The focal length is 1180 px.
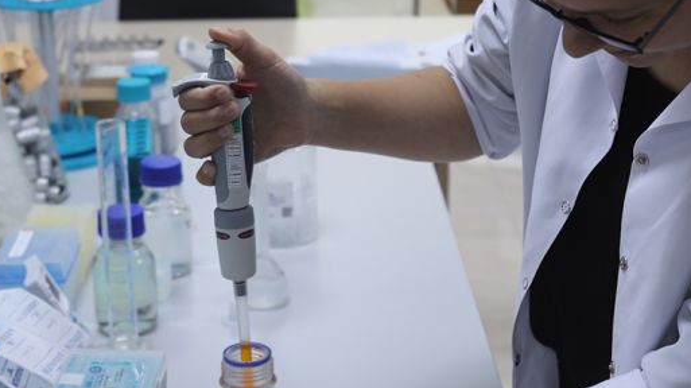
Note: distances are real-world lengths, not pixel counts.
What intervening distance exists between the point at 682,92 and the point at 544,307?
13.2 inches

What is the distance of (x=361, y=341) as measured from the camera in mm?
1421

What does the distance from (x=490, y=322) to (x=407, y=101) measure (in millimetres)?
1809

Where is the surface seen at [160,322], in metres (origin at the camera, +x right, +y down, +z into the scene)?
(-0.23, 0.16, 1.46)

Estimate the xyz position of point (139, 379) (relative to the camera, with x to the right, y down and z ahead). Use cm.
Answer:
(-19, 17, 110)

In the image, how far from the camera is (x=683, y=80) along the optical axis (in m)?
1.12

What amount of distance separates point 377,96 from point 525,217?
0.23 meters

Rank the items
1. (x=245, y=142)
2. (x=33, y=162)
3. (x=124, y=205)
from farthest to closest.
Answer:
(x=33, y=162), (x=124, y=205), (x=245, y=142)

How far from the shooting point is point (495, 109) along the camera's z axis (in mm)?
1428

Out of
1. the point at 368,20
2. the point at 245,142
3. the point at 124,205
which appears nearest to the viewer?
the point at 245,142

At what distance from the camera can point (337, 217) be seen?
1786 mm

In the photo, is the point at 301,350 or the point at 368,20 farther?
the point at 368,20

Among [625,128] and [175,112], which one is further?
[175,112]

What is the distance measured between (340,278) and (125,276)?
0.32 metres

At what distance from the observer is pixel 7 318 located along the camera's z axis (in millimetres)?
1170

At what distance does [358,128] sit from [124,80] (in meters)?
0.54

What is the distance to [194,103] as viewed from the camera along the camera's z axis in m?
1.13

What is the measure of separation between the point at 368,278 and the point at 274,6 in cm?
172

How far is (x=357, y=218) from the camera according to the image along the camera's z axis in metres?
1.78

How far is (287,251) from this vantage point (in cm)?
167

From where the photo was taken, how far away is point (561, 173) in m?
1.24

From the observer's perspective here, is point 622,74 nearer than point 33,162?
Yes

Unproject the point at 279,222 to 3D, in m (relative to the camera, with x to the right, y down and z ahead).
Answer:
(-0.09, 0.04, 1.67)
